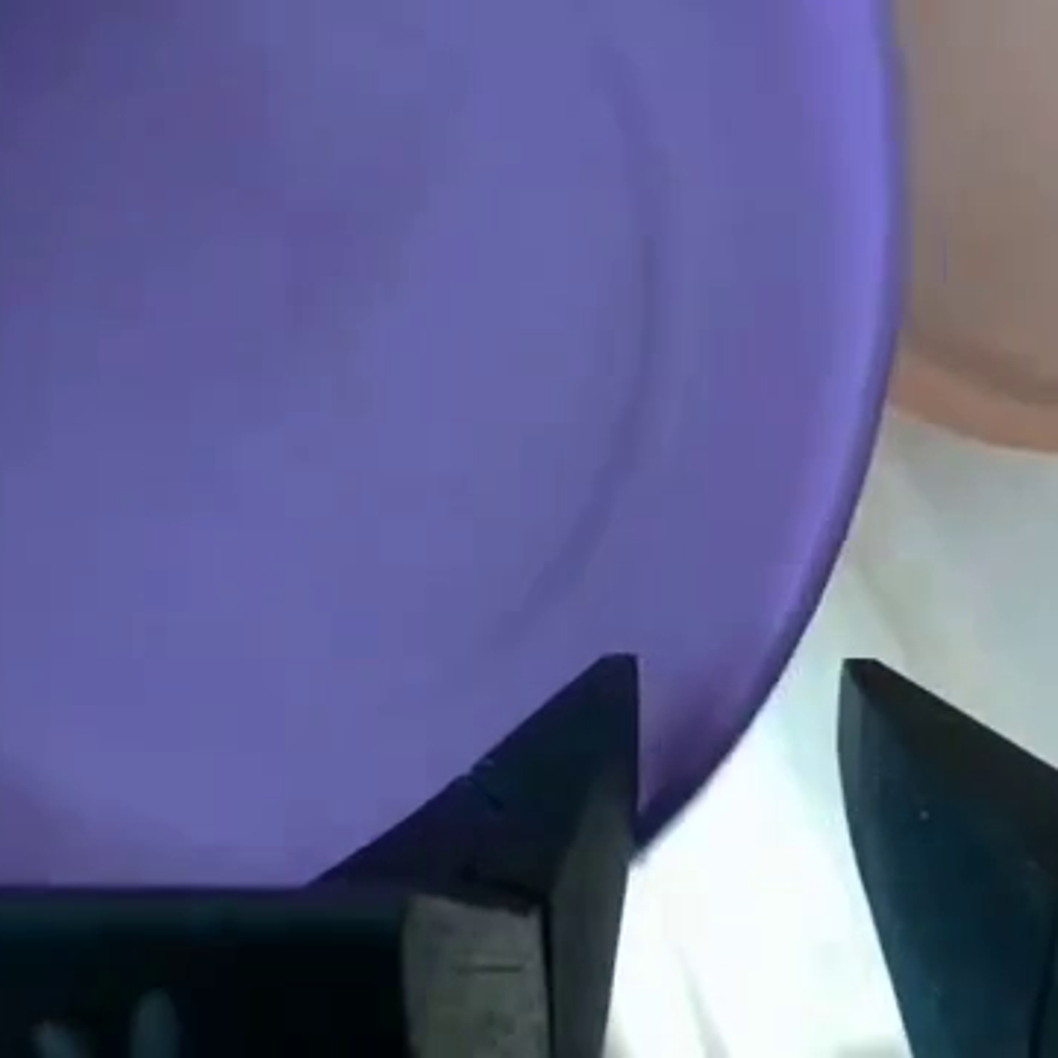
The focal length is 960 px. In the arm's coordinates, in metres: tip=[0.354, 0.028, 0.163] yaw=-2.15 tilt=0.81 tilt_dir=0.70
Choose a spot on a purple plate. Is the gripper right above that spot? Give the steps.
Purple plate: pixel (304, 327)
Where the gripper would land: (755, 703)
Offset right in the image ~ -0.075 m
Offset up in the image ~ 0.047 m
Image right, in the arm's axes = (cos(yaw), sin(yaw)) = (cos(-2.15), sin(-2.15)) = (-0.547, -0.837)
Image up, in the arm's axes = (-sin(yaw), cos(yaw)) = (0.837, -0.547)
Move = offset right * image right + offset up * image up = -0.075 * (-0.547, -0.837) + 0.047 * (0.837, -0.547) = (0.080, 0.037) m
Target = tip + move = (0.354, 0.028) + (0.080, 0.037) = (0.434, 0.065) m
Distance to move = sqrt(0.080**2 + 0.037**2) = 0.088 m
Lined up (within 0.02 m)? 0.088 >= 0.02, so no
